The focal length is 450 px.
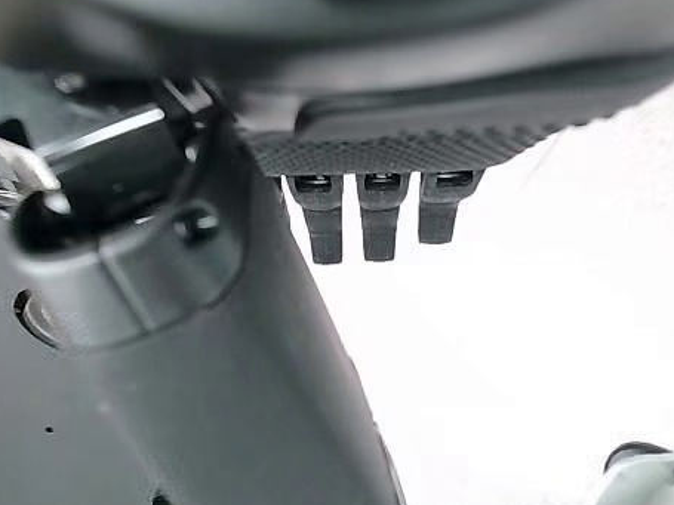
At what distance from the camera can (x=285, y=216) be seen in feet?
0.22

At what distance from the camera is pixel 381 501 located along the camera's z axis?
0.07m

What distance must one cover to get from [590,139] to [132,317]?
520 mm

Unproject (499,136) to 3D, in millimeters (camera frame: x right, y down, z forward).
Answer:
(28, -20, 81)

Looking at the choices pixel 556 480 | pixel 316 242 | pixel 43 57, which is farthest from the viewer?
pixel 556 480

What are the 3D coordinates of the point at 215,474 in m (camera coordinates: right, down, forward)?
(-0.018, 0.033, 0.062)

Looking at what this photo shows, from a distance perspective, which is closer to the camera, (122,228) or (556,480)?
(122,228)

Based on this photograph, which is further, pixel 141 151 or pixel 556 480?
pixel 556 480

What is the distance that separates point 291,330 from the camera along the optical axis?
0.06 m

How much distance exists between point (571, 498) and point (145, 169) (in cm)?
50.2

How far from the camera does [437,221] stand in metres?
0.16

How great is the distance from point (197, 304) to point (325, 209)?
0.10 meters

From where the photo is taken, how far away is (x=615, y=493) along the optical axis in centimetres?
22.9

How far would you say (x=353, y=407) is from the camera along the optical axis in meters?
0.07

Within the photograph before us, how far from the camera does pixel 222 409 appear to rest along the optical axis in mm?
60

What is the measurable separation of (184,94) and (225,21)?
11 millimetres

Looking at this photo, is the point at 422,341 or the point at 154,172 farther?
the point at 422,341

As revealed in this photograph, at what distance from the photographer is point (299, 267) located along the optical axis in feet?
0.22

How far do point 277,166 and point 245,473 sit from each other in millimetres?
58

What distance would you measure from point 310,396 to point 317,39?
0.156ft

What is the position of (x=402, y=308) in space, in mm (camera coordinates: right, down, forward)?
(78, 68, 532)

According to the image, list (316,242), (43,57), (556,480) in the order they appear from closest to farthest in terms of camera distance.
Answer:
(43,57) → (316,242) → (556,480)

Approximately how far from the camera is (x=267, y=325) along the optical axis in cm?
6.0
